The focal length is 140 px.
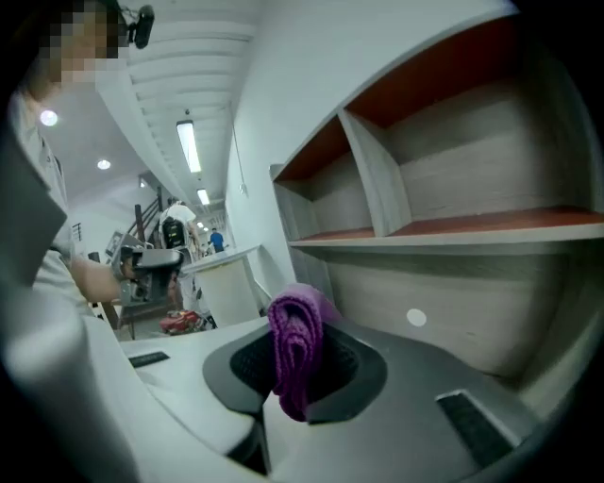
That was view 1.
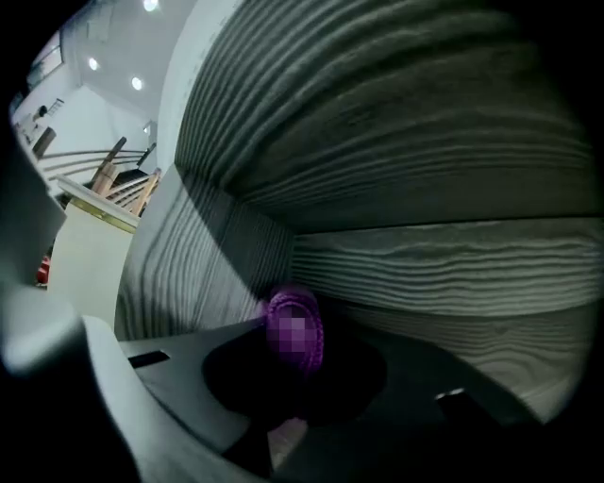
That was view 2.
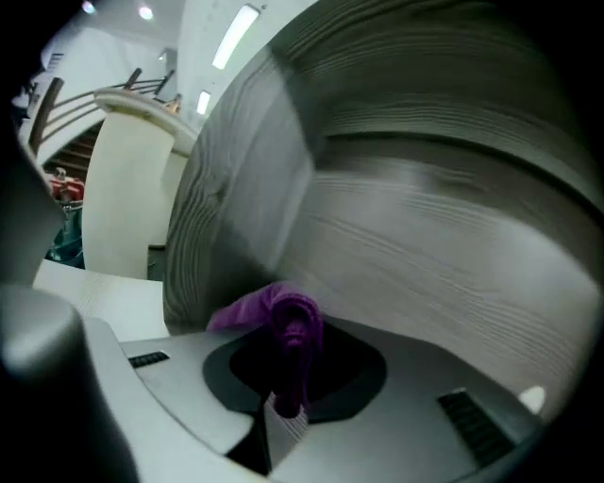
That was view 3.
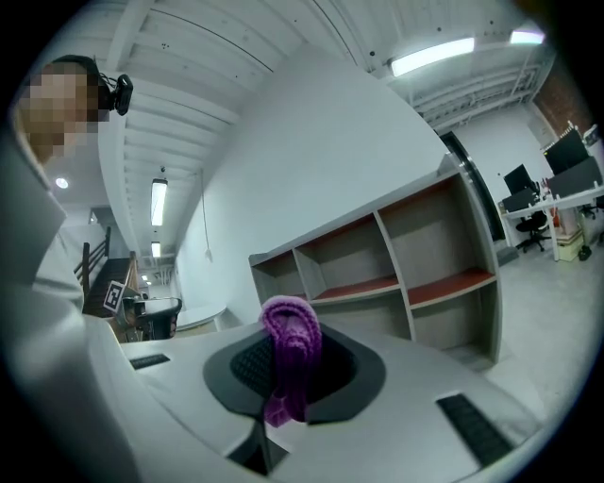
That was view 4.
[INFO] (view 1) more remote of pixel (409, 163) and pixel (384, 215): pixel (409, 163)
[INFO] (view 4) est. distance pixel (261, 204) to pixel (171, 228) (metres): 3.244
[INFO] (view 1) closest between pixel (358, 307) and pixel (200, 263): pixel (358, 307)
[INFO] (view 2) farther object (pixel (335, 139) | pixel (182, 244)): pixel (182, 244)
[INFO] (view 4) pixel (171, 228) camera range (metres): 2.584
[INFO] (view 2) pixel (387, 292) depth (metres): 0.080
